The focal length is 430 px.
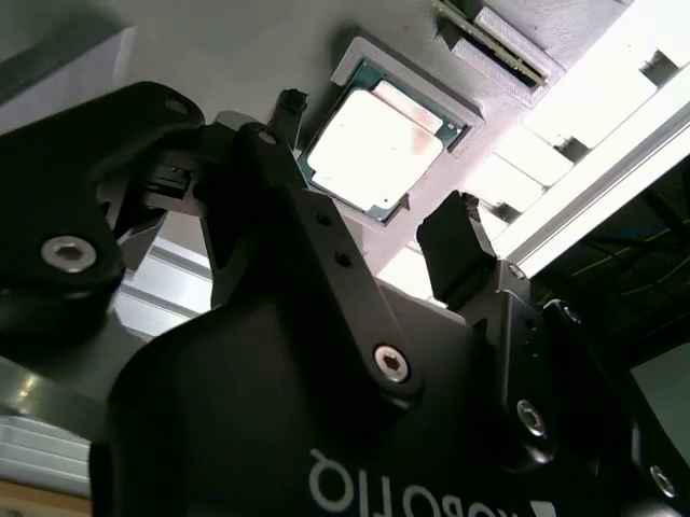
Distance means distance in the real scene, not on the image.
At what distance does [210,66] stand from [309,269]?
11.6 cm

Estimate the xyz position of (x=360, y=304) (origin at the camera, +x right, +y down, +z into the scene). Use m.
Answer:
(0.003, 0.008, 0.076)

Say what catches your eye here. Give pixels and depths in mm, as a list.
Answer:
- cpu (383, 145): 163 mm

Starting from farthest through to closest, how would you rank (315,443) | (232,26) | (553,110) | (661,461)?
(553,110) > (232,26) > (661,461) > (315,443)

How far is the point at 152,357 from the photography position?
0.061 m

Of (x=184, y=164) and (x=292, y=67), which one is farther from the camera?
(x=292, y=67)

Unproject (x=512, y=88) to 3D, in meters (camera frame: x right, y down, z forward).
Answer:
(0.055, -0.055, 0.138)

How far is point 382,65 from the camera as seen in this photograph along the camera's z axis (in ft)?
0.482

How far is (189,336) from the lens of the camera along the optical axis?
0.214 ft

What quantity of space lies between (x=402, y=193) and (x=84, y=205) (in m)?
0.129

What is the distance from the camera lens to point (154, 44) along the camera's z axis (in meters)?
0.154

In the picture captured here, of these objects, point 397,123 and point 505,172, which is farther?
point 505,172

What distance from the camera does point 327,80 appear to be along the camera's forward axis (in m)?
0.161

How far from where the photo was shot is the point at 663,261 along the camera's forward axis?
124.8 centimetres

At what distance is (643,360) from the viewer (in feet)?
3.544

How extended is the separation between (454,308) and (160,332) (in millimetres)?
218

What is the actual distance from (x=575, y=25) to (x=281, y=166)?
0.388 ft

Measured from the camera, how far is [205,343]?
0.065m
